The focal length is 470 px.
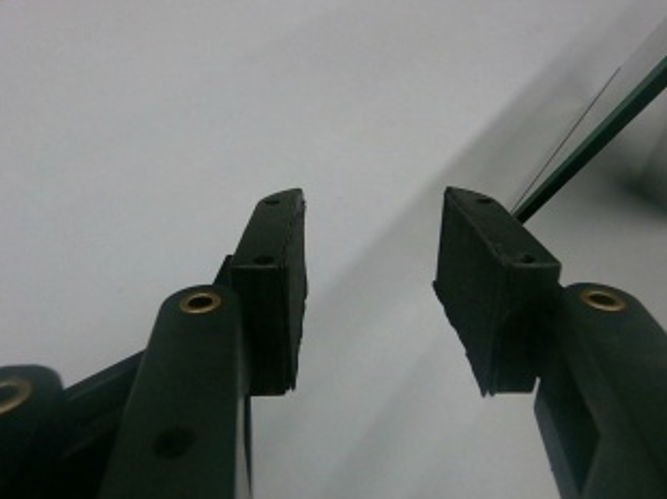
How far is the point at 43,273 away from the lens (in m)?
0.181

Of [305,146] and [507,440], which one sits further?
[305,146]

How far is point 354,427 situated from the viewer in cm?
15.7

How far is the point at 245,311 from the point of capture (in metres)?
0.081

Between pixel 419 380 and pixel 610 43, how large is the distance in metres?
0.305

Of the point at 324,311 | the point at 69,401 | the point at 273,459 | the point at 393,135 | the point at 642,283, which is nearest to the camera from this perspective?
the point at 69,401

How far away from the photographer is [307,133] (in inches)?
9.48

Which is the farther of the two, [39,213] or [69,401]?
[39,213]

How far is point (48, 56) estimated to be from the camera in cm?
25.7

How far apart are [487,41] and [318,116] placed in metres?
0.147

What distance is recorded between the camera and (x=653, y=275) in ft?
0.684

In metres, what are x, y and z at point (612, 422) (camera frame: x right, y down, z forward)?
(0.035, 0.022, 0.057)

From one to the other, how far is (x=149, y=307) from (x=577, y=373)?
0.152 m

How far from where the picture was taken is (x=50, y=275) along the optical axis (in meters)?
0.180

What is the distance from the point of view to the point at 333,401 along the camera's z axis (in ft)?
0.531

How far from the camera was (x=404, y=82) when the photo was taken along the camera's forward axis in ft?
0.904

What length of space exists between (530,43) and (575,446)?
320 mm

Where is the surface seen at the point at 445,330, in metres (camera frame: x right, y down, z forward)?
(0.044, 0.032, 0.182)

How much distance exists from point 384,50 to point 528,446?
240 mm

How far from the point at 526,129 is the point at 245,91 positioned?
159 mm

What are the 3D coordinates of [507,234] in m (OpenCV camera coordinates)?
(0.033, -0.003, 0.087)

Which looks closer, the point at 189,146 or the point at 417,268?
the point at 417,268

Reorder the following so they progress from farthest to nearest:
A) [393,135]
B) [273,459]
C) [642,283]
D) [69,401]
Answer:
[393,135], [642,283], [273,459], [69,401]
